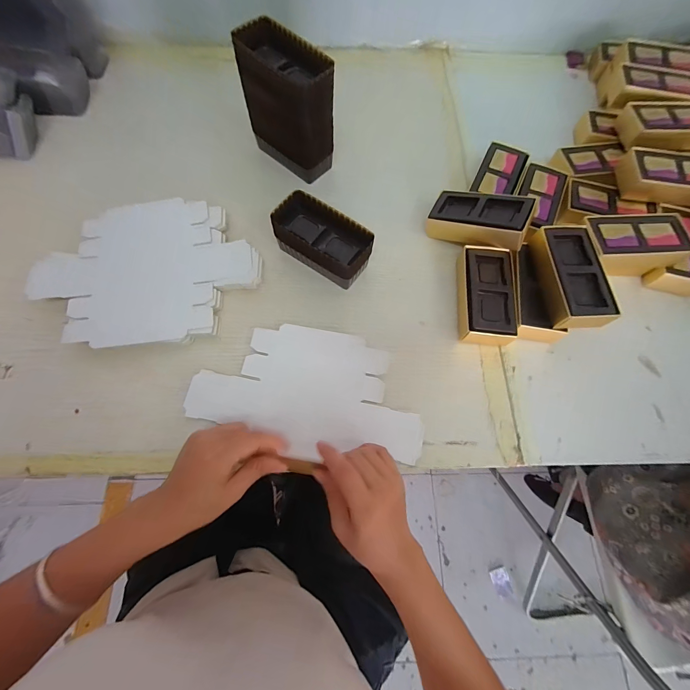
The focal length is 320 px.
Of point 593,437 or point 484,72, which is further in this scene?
point 484,72

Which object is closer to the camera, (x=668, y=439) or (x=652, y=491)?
(x=668, y=439)

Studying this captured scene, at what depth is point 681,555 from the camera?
0.479 metres

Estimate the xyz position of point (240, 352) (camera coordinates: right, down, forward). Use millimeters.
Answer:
(-118, 8, 366)

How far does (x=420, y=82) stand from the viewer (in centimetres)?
53.5

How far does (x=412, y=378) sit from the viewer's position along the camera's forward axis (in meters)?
0.358

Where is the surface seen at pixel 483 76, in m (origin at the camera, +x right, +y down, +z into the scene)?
(0.242, -0.470, 0.568)

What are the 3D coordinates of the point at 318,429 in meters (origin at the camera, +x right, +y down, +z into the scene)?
(-0.028, 0.088, 0.339)

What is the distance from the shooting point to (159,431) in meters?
0.345

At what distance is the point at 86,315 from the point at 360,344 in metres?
0.308

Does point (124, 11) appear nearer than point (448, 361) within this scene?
No

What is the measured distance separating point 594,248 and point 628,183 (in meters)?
0.147

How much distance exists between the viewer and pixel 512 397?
35.8 centimetres

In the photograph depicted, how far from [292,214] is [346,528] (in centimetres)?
33.5

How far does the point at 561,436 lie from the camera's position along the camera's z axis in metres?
0.345

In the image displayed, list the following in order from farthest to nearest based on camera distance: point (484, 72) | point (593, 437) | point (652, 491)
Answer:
point (484, 72), point (652, 491), point (593, 437)

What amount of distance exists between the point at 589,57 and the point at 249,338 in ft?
2.505

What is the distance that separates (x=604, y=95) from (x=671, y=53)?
0.092 m

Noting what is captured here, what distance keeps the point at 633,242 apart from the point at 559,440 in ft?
0.784

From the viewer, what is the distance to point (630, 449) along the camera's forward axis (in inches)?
13.52

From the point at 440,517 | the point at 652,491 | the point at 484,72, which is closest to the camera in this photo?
the point at 652,491

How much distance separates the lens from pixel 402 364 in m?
0.362

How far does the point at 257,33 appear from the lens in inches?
14.67
